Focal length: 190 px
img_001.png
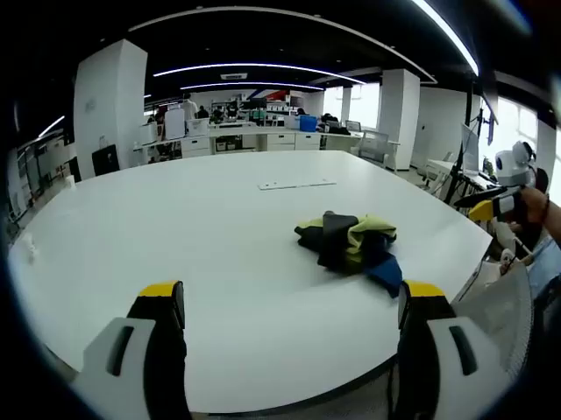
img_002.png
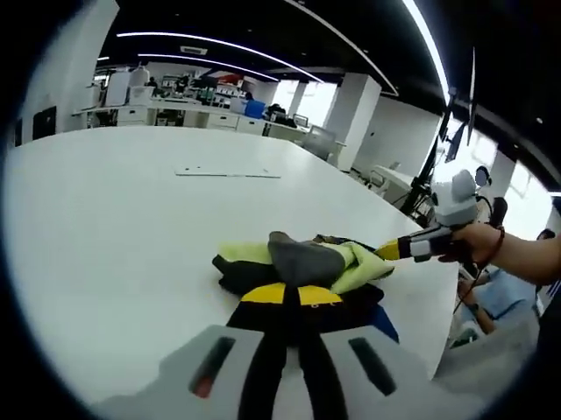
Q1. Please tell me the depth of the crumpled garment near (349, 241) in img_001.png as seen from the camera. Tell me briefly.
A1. About 29.8 centimetres from the camera.

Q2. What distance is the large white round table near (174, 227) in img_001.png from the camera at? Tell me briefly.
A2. Maybe 41.4 centimetres.

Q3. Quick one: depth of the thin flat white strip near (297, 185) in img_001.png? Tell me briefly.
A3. It's roughly 66.9 centimetres from the lens.

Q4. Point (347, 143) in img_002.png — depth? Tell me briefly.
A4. That's 400.1 centimetres.

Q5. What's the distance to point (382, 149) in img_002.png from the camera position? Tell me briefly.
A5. The depth is 417.4 centimetres.

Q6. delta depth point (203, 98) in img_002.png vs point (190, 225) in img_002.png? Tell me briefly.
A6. Around 388.7 centimetres deeper.

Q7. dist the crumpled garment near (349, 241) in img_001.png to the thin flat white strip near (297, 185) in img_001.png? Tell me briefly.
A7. My estimate is 40.3 centimetres.

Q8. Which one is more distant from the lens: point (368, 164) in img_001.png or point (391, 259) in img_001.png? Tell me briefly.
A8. Point (368, 164) in img_001.png is the more distant one.

